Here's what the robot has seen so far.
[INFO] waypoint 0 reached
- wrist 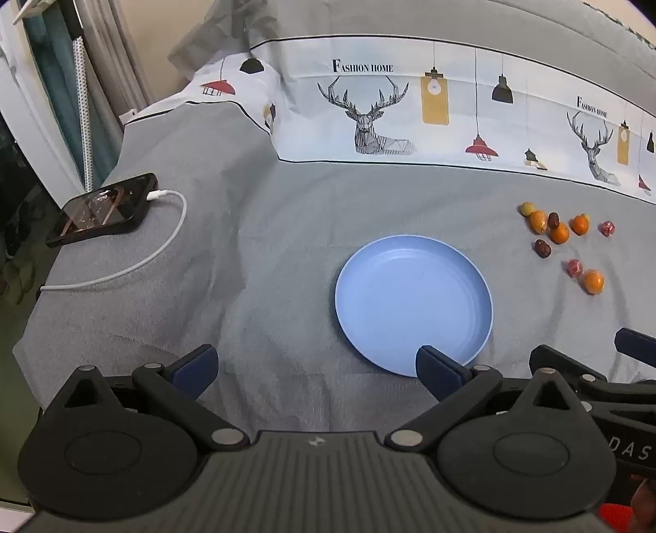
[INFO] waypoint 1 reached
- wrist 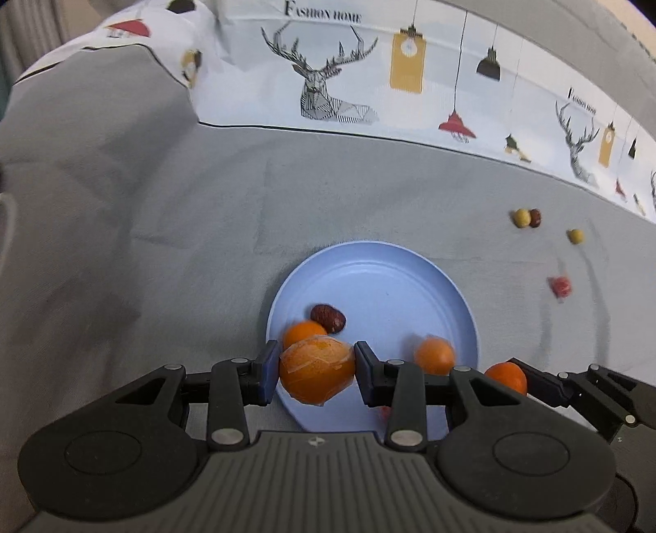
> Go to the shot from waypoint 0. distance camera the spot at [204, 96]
Around 435 millimetres
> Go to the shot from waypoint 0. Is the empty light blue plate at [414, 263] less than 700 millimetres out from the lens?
Yes
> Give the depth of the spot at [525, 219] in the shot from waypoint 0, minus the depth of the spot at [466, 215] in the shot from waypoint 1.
74 millimetres
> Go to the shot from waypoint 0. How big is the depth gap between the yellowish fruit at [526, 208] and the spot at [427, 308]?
Around 75 millimetres
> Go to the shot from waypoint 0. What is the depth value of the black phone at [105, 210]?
Around 264 millimetres
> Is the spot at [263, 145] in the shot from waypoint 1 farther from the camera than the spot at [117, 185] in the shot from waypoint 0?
Yes
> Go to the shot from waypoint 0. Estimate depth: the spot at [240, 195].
Around 416 millimetres
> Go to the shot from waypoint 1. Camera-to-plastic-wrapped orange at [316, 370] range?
Around 129 millimetres
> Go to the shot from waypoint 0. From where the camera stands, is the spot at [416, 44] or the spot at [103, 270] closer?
The spot at [103, 270]
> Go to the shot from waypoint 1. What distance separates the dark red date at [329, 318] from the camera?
Around 259 millimetres
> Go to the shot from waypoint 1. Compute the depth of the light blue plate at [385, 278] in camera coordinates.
Around 300 millimetres
